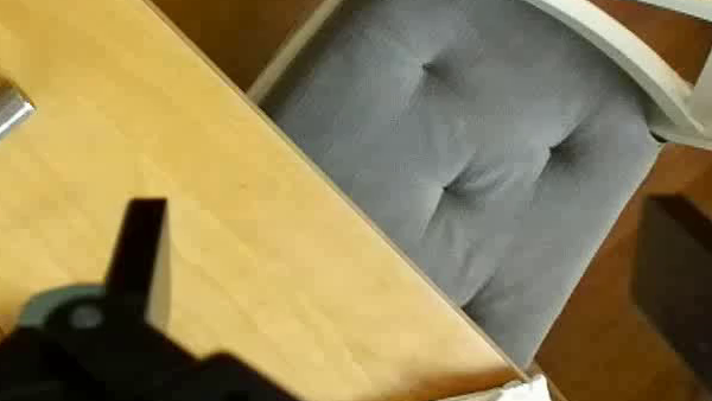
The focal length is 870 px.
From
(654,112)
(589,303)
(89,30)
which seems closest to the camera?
(89,30)

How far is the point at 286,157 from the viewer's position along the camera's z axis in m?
0.519

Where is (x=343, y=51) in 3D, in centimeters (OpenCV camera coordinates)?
(-1.2, -13.9, 80.9)

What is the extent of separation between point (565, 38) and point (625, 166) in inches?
6.62

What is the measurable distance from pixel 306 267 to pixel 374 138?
318 millimetres

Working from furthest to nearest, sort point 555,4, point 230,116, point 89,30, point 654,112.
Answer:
point 654,112, point 555,4, point 230,116, point 89,30

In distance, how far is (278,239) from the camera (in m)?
0.539

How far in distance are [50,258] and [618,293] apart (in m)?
1.348

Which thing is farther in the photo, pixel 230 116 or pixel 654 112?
pixel 654 112

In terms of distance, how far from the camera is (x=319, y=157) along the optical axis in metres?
0.838

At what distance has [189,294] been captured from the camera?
53.7 cm

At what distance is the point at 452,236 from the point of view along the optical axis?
92.0cm

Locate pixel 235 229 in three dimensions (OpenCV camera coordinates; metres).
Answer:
(-0.074, 0.018, 0.528)

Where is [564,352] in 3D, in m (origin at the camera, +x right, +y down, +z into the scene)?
(0.374, 0.275, 1.692)

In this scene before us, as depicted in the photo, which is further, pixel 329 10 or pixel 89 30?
pixel 329 10

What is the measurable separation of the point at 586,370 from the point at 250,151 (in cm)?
135.6

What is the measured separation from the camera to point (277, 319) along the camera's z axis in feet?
1.843

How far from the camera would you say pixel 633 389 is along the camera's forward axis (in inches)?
70.49

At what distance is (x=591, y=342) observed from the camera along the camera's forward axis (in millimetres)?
1703

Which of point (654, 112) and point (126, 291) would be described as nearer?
point (126, 291)

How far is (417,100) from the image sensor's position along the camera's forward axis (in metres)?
0.851

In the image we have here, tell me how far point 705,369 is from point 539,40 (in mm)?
735

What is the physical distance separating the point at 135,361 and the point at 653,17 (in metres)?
1.475
